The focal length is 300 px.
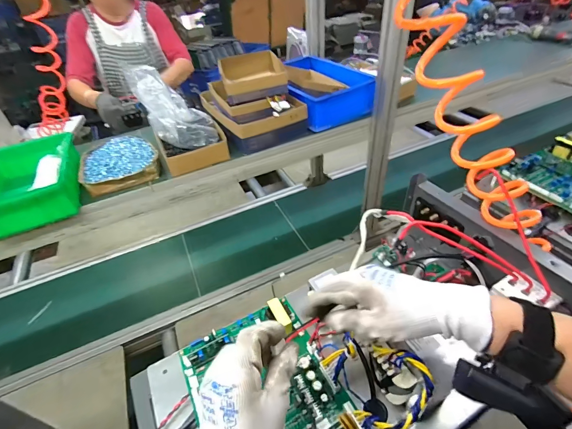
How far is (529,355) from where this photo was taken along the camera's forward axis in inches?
9.54

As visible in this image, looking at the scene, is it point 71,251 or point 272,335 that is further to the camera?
point 71,251

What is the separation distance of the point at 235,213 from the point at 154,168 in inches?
22.59

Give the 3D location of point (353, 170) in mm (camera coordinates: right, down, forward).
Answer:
(287, -185, 1292)

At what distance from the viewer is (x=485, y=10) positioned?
69.11 inches

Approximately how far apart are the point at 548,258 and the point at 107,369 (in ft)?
2.957

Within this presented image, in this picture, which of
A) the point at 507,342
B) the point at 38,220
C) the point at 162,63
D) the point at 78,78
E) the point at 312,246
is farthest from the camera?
the point at 162,63

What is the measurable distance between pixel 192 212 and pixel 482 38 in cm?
189.0

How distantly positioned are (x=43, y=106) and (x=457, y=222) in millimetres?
1618

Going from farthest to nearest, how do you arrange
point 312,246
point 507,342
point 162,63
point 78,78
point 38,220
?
point 162,63, point 78,78, point 312,246, point 38,220, point 507,342

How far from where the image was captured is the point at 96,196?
0.610 metres

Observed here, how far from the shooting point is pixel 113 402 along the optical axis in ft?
2.347

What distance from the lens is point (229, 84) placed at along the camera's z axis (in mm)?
646

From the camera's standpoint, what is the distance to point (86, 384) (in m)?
0.701

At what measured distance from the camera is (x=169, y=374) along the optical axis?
44.8cm

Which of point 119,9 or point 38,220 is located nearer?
point 38,220

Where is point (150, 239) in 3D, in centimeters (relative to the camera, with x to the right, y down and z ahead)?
(-52.8, 9.7, 118.6)

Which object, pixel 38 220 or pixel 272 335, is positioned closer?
pixel 272 335

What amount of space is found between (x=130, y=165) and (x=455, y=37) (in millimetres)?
2174

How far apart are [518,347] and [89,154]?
80.1 cm

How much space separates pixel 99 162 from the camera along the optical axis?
25.71 inches

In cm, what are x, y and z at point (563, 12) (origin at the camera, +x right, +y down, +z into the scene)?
(180.7, -131.6, 198.4)

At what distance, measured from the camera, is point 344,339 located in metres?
0.383
